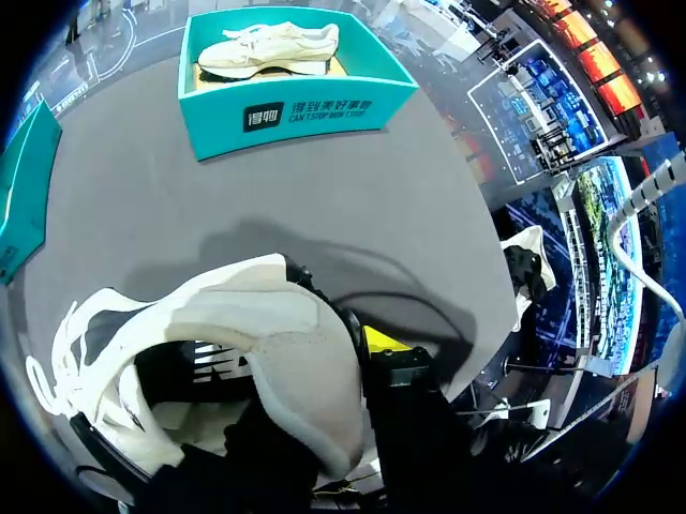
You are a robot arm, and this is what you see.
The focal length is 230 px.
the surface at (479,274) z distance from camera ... 48 cm
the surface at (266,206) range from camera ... 32 cm
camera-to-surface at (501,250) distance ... 54 cm
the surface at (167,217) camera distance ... 25 cm
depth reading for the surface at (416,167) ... 46 cm
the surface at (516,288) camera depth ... 102 cm
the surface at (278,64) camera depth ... 34 cm
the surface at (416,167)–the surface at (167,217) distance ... 48 cm
